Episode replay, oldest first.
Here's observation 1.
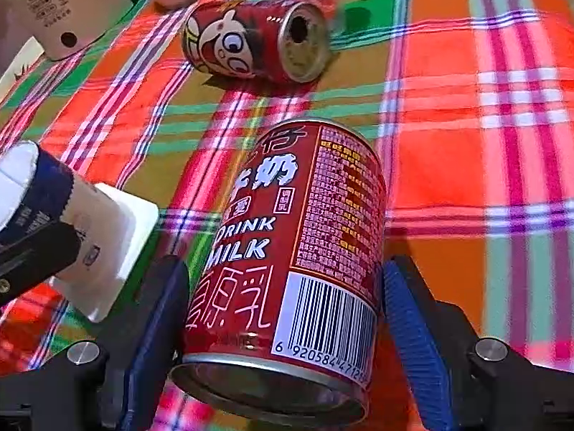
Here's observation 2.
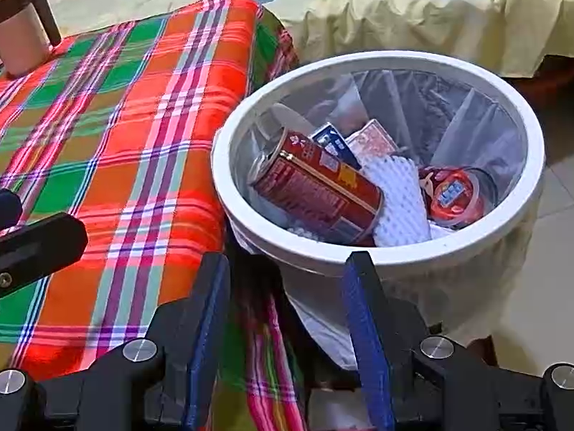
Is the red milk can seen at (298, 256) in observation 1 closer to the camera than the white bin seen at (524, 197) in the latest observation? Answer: yes
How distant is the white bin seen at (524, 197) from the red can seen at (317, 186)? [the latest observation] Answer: 131mm
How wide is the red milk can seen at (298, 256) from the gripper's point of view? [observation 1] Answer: 46mm
